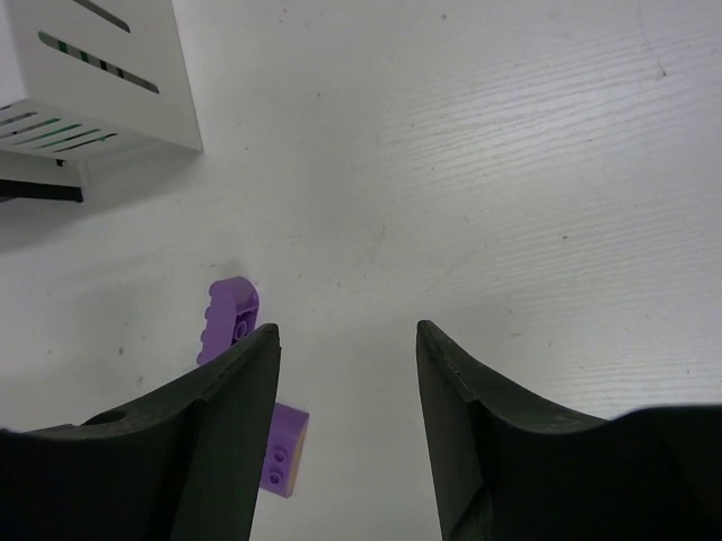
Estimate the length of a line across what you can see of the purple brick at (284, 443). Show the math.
Actual size ≈ 5.6 cm
Edge pixels: (274, 492), (292, 408)
Size in the image = √((292 - 274)² + (492 - 408)²) = 86 px
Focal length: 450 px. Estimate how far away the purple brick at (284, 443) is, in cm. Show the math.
Distance from the camera = focal length · actual size / size in the image = 450 · 5.6 / 86 = 29.3 cm
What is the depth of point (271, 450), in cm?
29.5
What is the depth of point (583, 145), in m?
0.250
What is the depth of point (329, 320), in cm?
29.7
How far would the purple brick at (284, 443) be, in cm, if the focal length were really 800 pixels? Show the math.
Distance from the camera = focal length · actual size / size in the image = 800 · 5.6 / 86 = 52.1 cm
